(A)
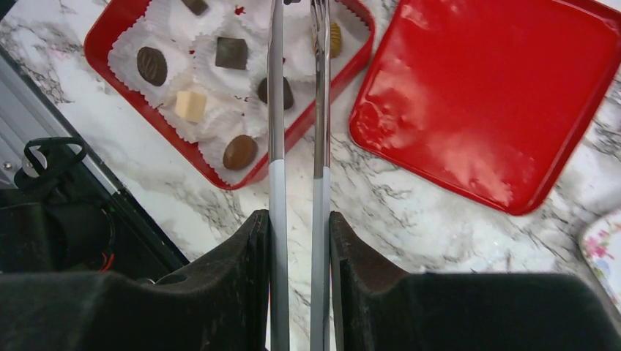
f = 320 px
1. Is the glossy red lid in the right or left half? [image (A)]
right
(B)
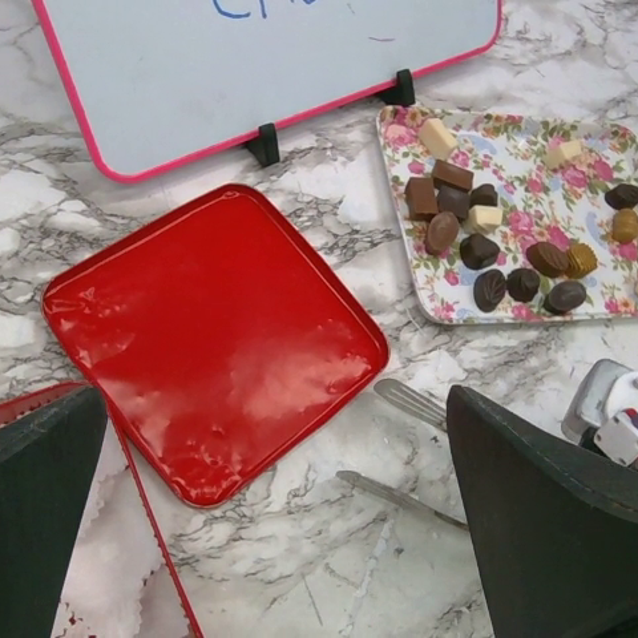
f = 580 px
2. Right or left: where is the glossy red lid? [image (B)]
left
